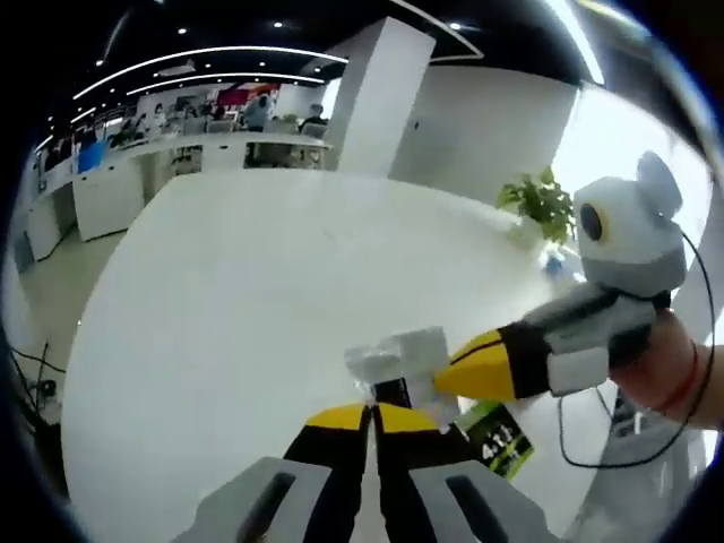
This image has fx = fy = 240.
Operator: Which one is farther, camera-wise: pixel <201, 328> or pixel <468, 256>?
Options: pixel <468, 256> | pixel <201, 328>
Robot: pixel <468, 256>
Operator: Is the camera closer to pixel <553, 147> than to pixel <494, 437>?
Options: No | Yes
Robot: No
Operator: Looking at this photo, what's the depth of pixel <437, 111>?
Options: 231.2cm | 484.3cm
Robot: 231.2cm
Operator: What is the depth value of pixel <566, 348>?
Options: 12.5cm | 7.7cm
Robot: 7.7cm
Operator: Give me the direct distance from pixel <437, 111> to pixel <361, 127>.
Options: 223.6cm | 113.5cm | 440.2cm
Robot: 113.5cm
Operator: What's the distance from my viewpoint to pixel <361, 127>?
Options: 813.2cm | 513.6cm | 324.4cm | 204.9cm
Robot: 204.9cm
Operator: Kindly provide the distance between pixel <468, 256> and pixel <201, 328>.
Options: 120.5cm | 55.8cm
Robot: 55.8cm
